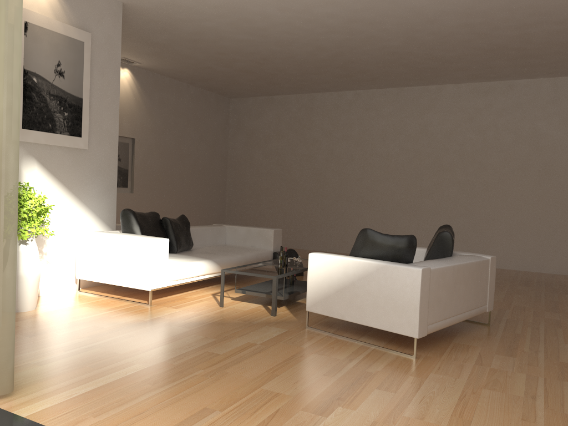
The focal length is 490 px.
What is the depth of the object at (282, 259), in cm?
581.6
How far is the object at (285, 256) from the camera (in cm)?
591.9
